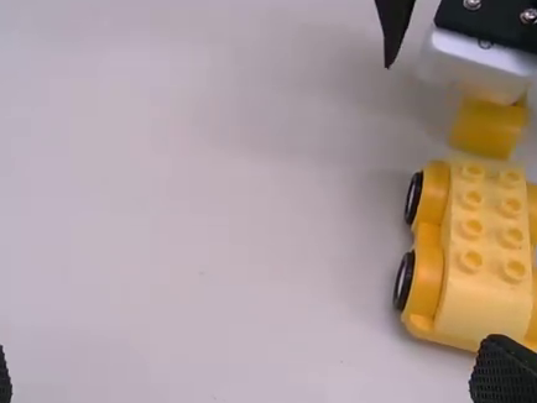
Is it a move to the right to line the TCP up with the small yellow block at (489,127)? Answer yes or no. yes
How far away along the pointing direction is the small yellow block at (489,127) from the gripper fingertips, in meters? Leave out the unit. 0.185
